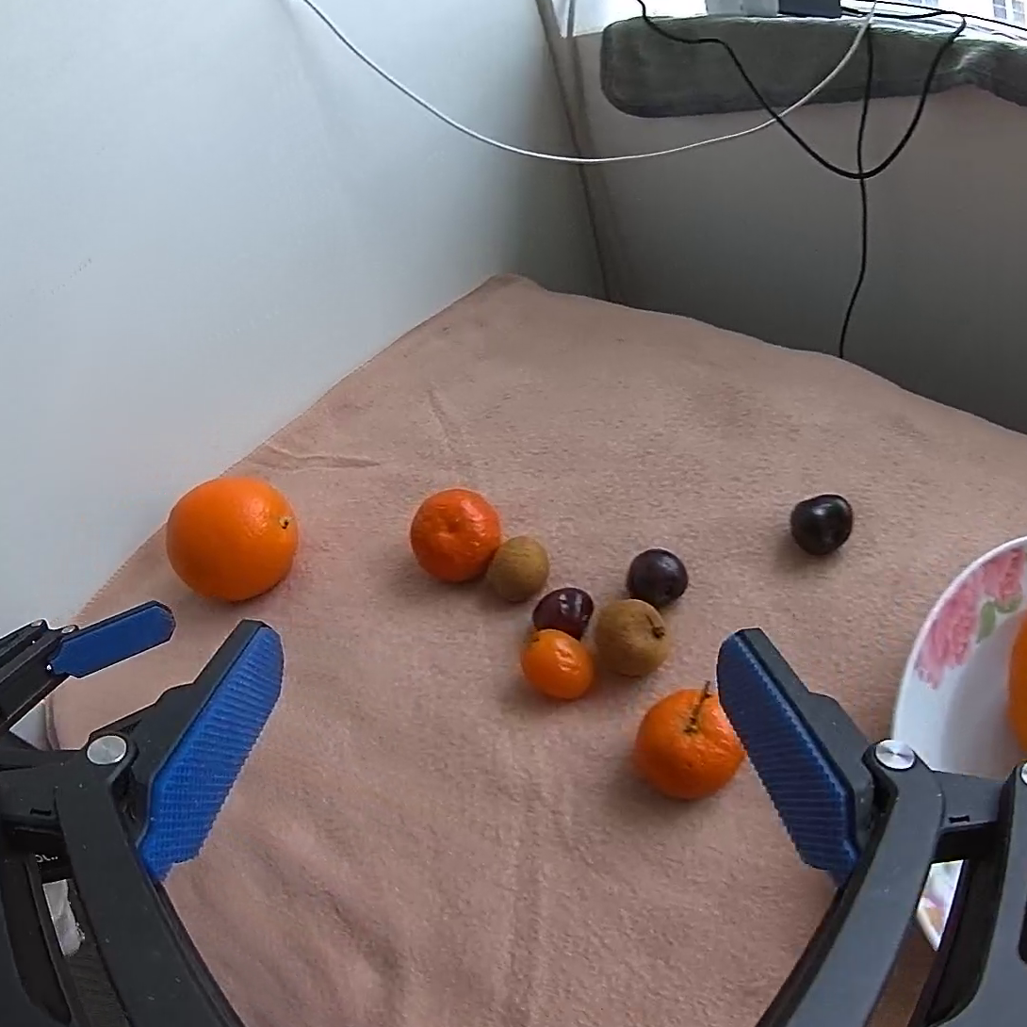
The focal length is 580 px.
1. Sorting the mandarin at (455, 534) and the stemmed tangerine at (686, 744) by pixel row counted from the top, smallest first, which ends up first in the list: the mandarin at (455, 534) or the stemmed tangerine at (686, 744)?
the mandarin
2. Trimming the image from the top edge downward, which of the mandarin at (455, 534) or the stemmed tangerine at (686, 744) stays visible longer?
the stemmed tangerine
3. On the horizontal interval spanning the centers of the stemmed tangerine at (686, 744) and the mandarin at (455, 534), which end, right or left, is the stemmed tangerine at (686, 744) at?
right
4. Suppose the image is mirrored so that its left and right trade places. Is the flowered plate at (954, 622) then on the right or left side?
left
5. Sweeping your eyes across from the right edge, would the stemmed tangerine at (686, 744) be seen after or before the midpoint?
before
